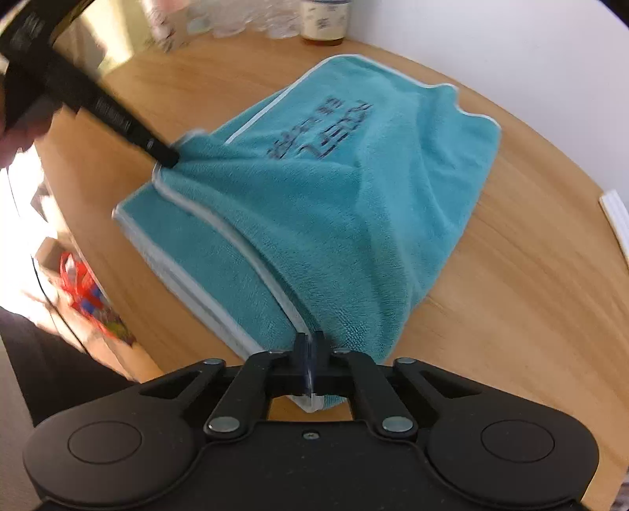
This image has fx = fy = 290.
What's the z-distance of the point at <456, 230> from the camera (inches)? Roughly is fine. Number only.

9

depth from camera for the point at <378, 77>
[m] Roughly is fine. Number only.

0.31

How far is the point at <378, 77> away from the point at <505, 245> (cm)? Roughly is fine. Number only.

25

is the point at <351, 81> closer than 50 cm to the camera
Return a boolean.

true

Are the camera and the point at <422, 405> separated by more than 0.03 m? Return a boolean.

true

